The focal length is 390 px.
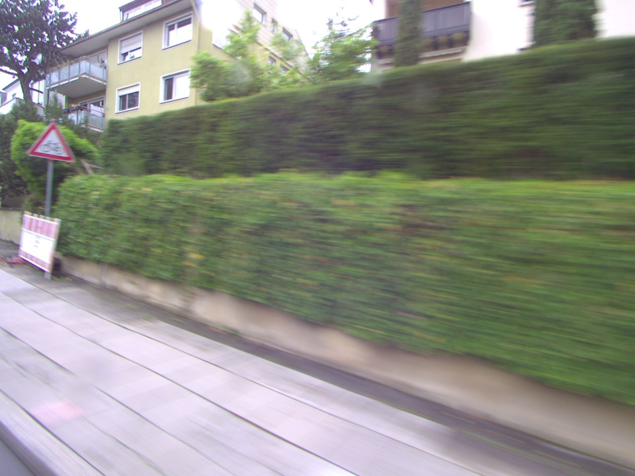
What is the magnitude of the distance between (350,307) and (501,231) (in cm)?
156

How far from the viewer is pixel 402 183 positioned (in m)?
3.83

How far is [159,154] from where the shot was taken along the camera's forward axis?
299 inches

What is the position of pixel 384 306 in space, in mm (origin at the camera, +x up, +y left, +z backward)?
(-633, -642, -3733)

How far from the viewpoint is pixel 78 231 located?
23.5 ft

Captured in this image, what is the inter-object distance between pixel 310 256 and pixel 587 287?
8.25 feet

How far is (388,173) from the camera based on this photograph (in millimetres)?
4003

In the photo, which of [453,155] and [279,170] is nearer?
[453,155]

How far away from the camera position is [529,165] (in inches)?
154

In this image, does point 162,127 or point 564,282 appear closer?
point 564,282

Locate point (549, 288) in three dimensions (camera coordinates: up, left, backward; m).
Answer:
(-0.38, -1.82, -3.06)

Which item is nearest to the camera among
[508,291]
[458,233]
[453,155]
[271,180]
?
[508,291]

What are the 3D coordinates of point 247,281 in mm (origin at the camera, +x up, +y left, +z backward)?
(-502, 851, -4713)

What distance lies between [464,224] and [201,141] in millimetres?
4836

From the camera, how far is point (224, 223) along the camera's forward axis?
17.0ft

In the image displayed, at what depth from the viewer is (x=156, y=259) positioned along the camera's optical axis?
583 cm

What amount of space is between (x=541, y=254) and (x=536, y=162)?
1220 millimetres

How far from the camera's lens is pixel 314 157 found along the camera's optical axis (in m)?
5.35

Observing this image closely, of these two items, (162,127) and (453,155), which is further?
(162,127)

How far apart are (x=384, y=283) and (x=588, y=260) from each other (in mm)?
1642

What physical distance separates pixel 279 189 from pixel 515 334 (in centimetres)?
283

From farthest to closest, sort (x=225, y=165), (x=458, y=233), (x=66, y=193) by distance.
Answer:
(x=66, y=193), (x=225, y=165), (x=458, y=233)

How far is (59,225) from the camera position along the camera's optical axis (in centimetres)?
749
